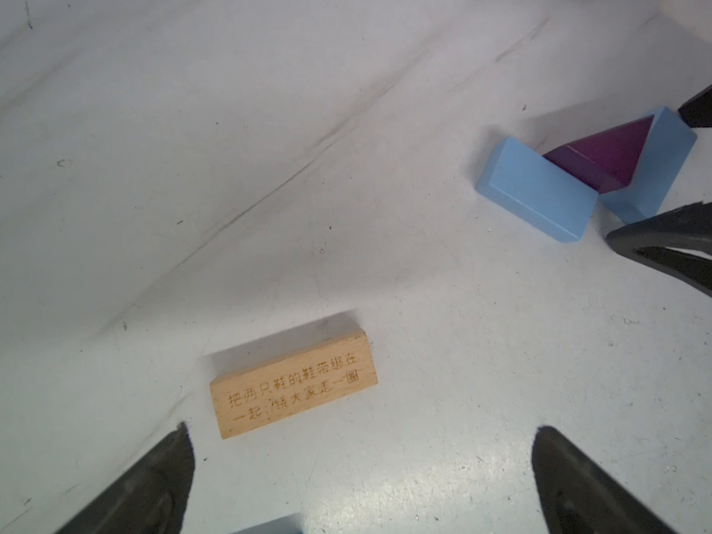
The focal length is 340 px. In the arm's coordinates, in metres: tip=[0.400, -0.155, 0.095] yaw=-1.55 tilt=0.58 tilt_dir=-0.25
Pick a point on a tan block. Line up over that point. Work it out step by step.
Tan block: at (295, 385)
Spot straight below the gripper: (324, 375)
Offset right in the image: about -0.014 m
Offset up in the image: about -0.004 m
Image right, in the arm's axes = (cos(yaw), sin(yaw)) = (cos(-1.55), sin(-1.55)) = (0.021, -1.000)
Image up, in the arm's axes = (-sin(yaw), cos(yaw)) = (1.000, 0.021)
Move = offset right * image right + offset up * image up = -0.014 * (0.021, -1.000) + (-0.004) * (1.000, 0.021) = (-0.004, 0.014) m
Target = tip + move = (0.400, -0.155) + (-0.004, 0.014) = (0.396, -0.141) m
Distance to move = sqrt((-0.004)^2 + 0.014^2) = 0.015 m
Lined up before moving (within 0.02 m)? 0.015 < 0.02, so yes
